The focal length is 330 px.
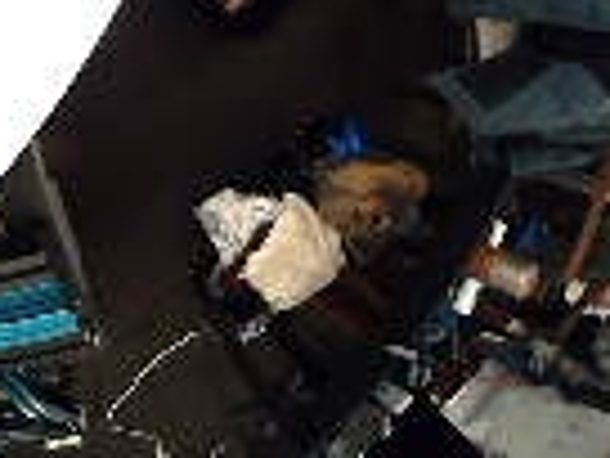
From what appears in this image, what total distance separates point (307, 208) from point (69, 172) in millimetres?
768

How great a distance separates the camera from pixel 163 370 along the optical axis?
1.571 metres

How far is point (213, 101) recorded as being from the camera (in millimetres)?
1033

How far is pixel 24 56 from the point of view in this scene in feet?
0.597

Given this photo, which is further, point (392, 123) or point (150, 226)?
point (392, 123)

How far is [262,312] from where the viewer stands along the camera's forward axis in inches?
51.92

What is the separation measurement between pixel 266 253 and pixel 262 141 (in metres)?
0.434

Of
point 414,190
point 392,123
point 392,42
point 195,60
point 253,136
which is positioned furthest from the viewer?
point 392,123

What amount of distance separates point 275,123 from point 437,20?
1180mm

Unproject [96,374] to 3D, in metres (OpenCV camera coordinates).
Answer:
(-0.870, 0.722, 1.358)

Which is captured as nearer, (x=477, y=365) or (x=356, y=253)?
(x=477, y=365)

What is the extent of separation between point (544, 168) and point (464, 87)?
1.483 feet

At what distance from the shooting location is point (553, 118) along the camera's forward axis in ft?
2.697

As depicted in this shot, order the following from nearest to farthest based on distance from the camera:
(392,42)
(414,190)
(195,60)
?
(195,60) < (414,190) < (392,42)

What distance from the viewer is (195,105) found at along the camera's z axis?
3.295 feet

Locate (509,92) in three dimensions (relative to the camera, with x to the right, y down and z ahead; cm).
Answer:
(63.0, -35.7, 87.6)

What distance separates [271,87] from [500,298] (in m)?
1.387

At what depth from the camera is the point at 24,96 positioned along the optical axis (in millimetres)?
199

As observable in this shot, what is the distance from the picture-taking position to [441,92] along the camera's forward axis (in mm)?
1031

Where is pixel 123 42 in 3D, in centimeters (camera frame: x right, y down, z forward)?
(-53.0, -49.9, 76.9)

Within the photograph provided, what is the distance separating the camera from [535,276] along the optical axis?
0.684 meters

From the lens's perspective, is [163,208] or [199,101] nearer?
[199,101]

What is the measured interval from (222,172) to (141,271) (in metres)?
0.482
